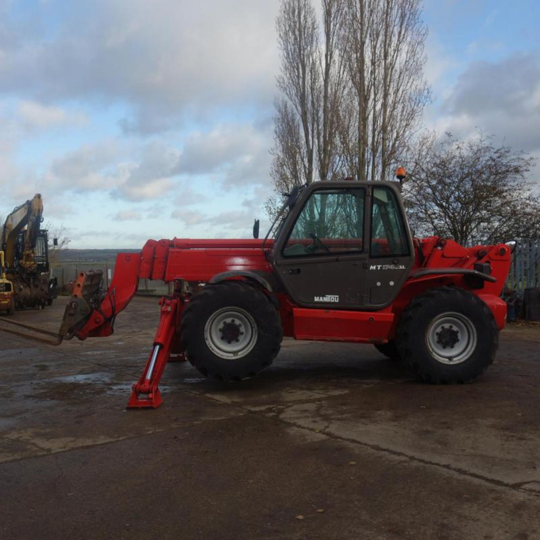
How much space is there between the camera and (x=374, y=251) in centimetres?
699

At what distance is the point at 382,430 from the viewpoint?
5.22 m

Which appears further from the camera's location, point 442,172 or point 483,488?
point 442,172

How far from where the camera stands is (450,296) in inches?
269

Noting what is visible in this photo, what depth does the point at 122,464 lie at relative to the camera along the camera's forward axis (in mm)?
4504

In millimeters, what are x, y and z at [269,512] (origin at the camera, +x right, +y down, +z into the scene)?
(-3, 1537, 3625)

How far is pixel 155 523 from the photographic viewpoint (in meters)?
3.51

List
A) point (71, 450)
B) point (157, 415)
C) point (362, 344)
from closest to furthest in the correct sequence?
point (71, 450)
point (157, 415)
point (362, 344)

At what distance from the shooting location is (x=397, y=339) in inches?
273

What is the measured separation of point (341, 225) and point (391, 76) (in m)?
14.3

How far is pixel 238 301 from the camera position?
21.8 feet

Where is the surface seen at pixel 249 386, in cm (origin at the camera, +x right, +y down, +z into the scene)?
(-26, 145, 714)

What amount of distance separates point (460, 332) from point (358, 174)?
13501 mm

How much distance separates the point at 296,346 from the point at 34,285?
15052 mm

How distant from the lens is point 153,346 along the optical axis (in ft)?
21.0

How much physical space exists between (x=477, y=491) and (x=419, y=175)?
46.3 feet

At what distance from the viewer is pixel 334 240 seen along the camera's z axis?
7.00m

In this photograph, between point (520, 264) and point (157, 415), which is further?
point (520, 264)

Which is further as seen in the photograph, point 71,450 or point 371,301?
point 371,301

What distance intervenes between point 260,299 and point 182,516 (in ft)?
10.8

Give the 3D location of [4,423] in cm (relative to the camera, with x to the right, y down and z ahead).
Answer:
(-265, 153, 570)

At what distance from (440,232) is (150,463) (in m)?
13.7

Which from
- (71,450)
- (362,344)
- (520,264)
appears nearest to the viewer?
(71,450)
